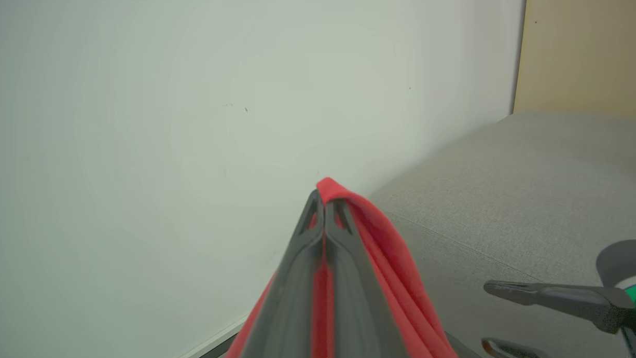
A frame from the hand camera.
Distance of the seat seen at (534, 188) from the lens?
roughly 52.1 centimetres
